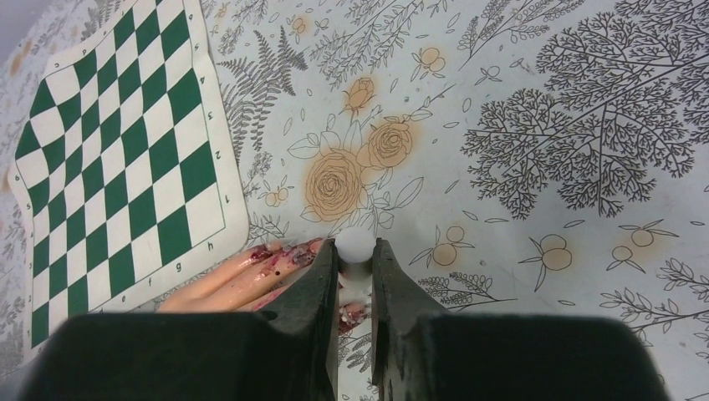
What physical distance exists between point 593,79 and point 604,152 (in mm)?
33

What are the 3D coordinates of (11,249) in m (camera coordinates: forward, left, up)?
(0.441, 0.427, -0.055)

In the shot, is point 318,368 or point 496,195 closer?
point 318,368

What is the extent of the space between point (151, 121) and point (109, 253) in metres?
0.12

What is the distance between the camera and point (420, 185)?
186 millimetres

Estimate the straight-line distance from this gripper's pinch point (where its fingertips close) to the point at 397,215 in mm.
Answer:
47

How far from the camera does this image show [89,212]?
1.160 ft

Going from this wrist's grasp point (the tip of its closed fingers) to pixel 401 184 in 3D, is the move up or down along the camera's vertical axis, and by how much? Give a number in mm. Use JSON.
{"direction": "up", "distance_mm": 29}

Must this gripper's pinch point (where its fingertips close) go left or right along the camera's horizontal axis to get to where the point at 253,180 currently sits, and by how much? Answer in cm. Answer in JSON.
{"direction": "left", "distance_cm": 7.0}

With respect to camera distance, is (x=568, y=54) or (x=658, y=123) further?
(x=568, y=54)

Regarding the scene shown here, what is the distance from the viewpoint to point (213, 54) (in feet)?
0.97

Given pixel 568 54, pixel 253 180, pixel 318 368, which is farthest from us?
pixel 253 180

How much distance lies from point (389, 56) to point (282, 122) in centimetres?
8.3

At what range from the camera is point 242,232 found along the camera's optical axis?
0.798 feet

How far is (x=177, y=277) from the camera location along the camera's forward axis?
269 mm

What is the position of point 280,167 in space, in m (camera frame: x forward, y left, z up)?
(0.237, 0.051, 0.024)

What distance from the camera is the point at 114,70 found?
1.248ft

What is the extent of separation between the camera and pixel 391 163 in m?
0.20

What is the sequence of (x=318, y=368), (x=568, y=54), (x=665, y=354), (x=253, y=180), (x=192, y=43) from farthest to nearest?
(x=192, y=43) > (x=253, y=180) > (x=568, y=54) > (x=665, y=354) > (x=318, y=368)

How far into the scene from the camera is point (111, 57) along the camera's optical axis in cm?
38.9

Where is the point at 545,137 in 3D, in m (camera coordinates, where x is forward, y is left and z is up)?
(0.160, -0.084, 0.030)

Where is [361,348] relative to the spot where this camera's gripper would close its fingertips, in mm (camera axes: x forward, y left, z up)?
(37, -3, -56)

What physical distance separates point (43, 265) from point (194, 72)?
10.96 inches

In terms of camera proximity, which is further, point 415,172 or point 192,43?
point 192,43

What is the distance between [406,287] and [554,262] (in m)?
0.09

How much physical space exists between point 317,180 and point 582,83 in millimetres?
144

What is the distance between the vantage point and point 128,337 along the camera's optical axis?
0.03m
